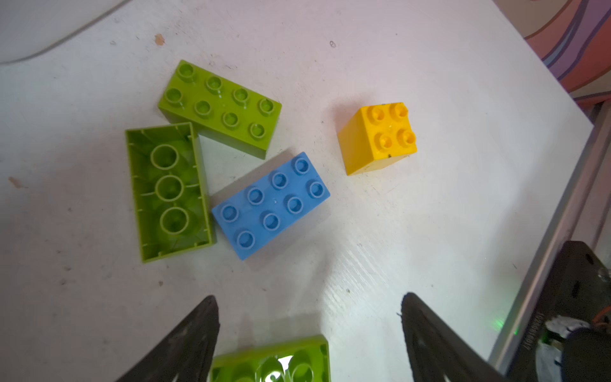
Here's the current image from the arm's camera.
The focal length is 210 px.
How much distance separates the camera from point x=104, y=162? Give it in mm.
124 mm or so.
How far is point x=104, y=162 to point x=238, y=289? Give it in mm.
Close to 105 mm.
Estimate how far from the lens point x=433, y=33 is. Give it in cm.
Approximately 21.0 cm.
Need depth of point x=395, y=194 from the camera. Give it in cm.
About 16.8 cm from the camera.
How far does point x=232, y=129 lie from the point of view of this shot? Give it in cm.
I'd say 12.6 cm.
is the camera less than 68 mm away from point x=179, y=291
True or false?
False
